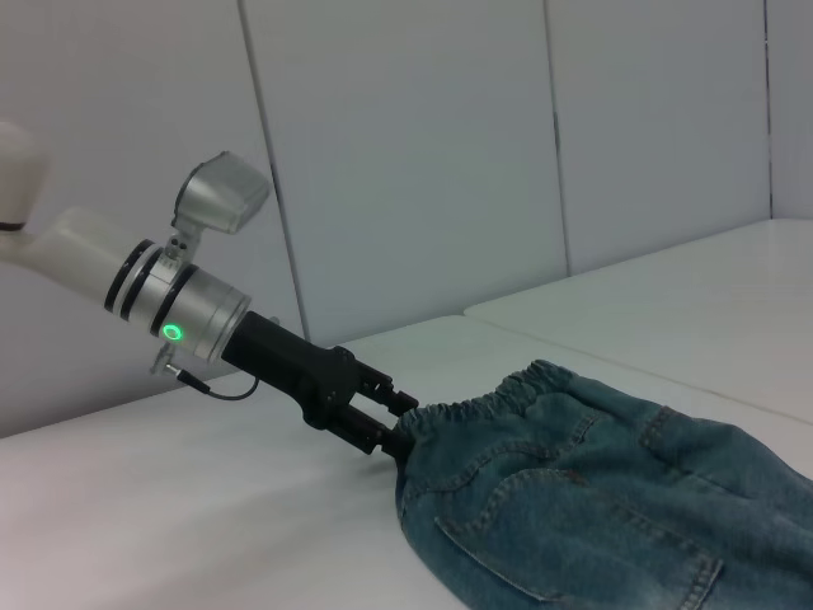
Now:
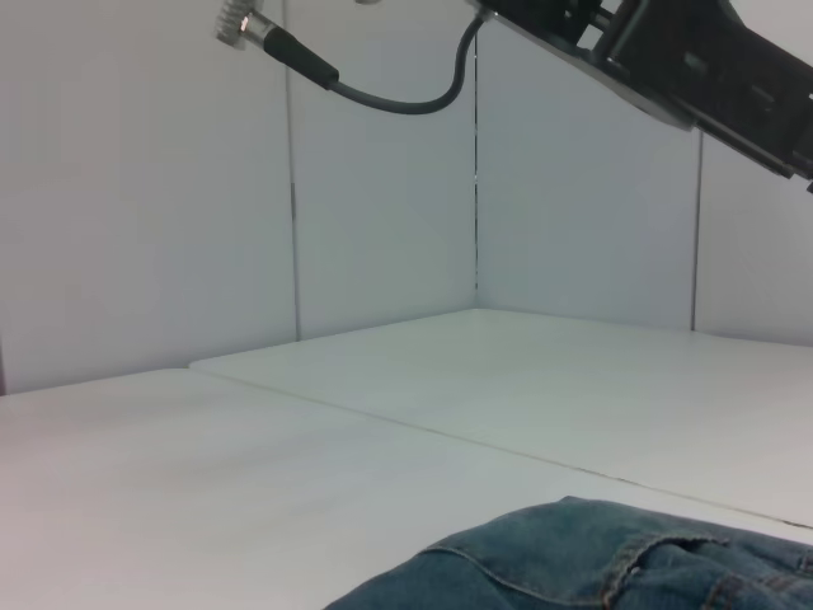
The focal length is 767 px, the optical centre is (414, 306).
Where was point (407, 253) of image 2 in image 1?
[684, 169]
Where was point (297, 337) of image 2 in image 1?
[568, 272]
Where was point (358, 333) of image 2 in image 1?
[632, 263]
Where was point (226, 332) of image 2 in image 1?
[496, 274]
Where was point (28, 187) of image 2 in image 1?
[312, 162]
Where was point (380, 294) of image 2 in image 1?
[655, 217]
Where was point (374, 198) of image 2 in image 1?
[644, 115]
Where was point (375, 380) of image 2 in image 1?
[649, 326]
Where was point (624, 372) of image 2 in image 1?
out of view
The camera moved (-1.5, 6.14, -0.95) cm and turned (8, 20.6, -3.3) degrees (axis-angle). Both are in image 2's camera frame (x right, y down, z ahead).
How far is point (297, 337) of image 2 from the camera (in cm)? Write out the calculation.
In image 1: (568, 272)
Lens distortion: small
Corrected for the turn = (568, 272) rotated by (-8, -20.6, 3.3) degrees = (287, 381)
Parallax in y = 381 - 337 = 44 px
Pixels from centre = 381 - 306 = 75 px
Depth = (focal length * move down - pixels from centre * move ahead) / parallax = (767 * 6.14 - 75 * (-0.95)) / 44 = (4709.38 - (-71.25)) / 44 = 4780.63 / 44 = 108.7 cm
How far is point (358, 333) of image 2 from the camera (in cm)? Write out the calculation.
In image 1: (632, 263)
Lens distortion: small
Corrected for the turn = (632, 263) rotated by (-8, -20.6, 3.3) degrees = (349, 375)
Parallax in y = 375 - 333 = 42 px
Pixels from centre = 375 - 306 = 69 px
Depth = (focal length * move down - pixels from centre * move ahead) / parallax = (767 * 6.14 - 69 * (-0.95)) / 42 = (4709.38 - (-65.55)) / 42 = 4774.93 / 42 = 113.7 cm
